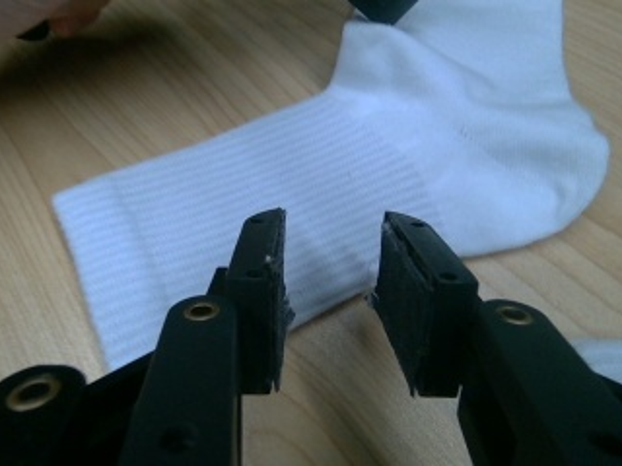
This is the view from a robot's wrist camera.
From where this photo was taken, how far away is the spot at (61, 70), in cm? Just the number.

16.7

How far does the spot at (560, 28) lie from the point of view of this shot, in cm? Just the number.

17.3

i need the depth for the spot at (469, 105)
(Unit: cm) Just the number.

14.4

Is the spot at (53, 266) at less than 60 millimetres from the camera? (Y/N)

N

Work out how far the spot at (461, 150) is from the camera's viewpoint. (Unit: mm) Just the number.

135

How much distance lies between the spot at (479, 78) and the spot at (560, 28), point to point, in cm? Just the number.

5.3

